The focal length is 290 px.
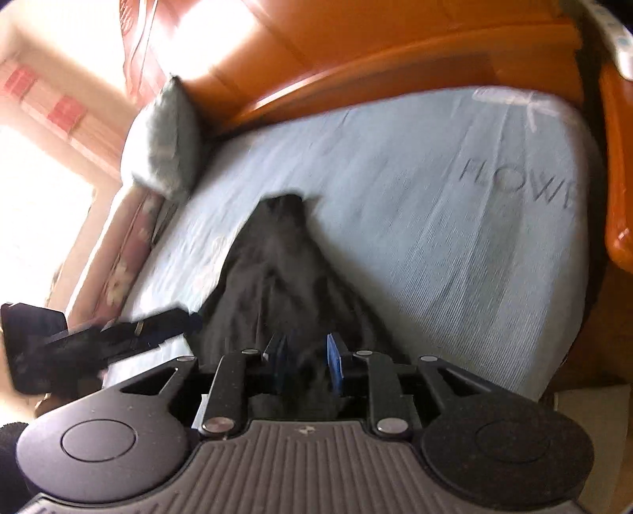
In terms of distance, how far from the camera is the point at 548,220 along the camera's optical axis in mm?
113

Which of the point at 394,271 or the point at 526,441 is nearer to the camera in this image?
the point at 526,441

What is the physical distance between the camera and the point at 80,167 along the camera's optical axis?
163.3 cm

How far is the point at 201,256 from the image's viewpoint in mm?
408

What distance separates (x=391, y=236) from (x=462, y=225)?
4.9 cm

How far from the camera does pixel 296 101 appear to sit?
0.43 meters

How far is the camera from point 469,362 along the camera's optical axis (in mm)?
118

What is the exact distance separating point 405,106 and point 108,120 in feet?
6.89

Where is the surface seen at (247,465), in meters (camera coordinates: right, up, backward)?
(-0.011, -0.037, -0.047)

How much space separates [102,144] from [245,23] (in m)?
1.84

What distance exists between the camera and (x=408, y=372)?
0.267 feet

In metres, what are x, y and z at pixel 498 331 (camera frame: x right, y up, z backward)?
(0.089, -0.028, -0.115)

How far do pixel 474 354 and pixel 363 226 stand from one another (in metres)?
0.12

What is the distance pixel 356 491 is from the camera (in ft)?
0.13

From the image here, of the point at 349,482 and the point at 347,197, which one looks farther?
the point at 347,197

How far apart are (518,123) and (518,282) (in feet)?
0.41

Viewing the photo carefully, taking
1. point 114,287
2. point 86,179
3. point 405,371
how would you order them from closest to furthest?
point 405,371 → point 114,287 → point 86,179

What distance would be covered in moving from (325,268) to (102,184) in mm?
2311

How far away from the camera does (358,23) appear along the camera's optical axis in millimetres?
261

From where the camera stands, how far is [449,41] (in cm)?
21.2

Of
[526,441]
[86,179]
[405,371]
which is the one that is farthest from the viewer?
[86,179]

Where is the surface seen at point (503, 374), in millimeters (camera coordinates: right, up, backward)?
(87, -45, -104)
